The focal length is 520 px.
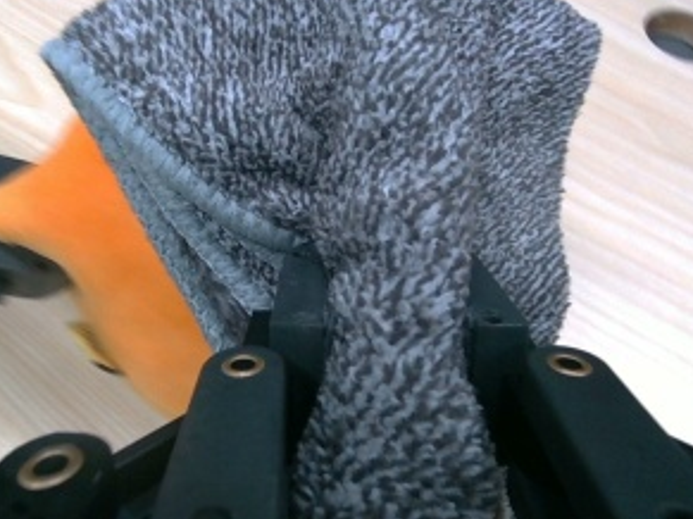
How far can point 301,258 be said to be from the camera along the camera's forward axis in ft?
0.307

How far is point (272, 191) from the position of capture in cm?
9.2

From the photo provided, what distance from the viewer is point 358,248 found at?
0.080m

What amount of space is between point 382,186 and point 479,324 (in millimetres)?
25

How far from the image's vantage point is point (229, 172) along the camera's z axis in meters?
0.090

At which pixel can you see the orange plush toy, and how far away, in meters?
(115, 277), 0.132 meters

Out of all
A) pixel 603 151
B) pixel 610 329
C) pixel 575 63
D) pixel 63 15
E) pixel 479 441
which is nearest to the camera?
pixel 479 441

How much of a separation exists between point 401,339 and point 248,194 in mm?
38

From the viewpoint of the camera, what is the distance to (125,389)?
194 mm

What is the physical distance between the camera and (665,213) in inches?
9.85

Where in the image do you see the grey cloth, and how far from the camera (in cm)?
(353, 132), 8.3 cm

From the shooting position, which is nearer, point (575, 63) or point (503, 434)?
point (503, 434)

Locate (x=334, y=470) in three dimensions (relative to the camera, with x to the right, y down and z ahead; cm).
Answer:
(-0.2, 2.7, 6.8)

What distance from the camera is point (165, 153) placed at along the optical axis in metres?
0.086

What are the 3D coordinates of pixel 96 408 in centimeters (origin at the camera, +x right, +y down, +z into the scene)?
(-9.3, 5.5, 19.0)

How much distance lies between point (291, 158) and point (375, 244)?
2.5cm

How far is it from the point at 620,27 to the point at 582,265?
180mm

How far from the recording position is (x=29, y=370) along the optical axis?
0.195 meters

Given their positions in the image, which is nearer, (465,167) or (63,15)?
(465,167)
